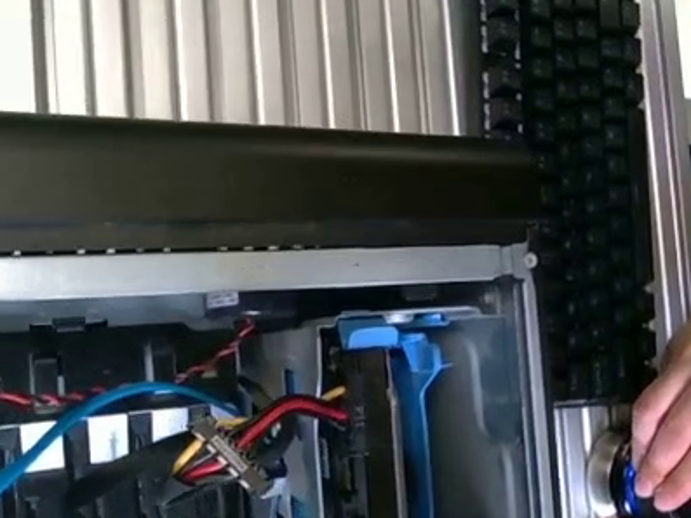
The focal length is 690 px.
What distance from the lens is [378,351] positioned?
214 mm

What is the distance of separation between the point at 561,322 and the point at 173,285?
0.270m

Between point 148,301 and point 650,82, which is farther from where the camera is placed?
point 650,82

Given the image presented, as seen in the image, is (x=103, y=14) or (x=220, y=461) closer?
(x=220, y=461)

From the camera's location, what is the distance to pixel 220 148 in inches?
7.51

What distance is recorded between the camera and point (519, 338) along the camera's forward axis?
224 mm

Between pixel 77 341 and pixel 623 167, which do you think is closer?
pixel 77 341

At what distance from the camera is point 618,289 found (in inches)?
16.18

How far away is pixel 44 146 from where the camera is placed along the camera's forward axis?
17.5cm

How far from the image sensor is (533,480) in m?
0.220

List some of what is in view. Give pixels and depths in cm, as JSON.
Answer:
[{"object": "disk", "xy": [371, 463], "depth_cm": 21.2}]

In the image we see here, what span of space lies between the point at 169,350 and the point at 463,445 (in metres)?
0.116

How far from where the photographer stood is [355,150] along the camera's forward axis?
0.673 ft

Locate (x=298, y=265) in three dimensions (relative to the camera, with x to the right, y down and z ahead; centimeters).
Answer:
(-1.3, 0.2, 19.3)

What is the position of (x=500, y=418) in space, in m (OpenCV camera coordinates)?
(0.057, 0.058, 0.245)

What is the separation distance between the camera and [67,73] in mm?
348

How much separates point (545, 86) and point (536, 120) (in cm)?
2.8

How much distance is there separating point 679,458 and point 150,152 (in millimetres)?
332
